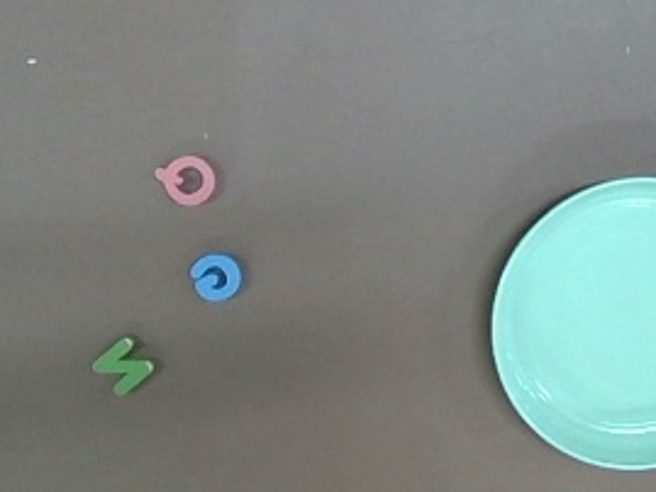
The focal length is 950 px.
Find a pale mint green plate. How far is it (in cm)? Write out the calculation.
Pixel: (640, 325)
Edge pixels: (640, 179), (640, 468)
Apparent size = 468 - 179 = 289 px
True size ≈ 19.6 cm
Distance = focal length * true size / apparent size = 950 * 19.6 / 289 = 64.4 cm
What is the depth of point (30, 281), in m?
0.620
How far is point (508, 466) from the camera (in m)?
0.652
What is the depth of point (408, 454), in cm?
64.7
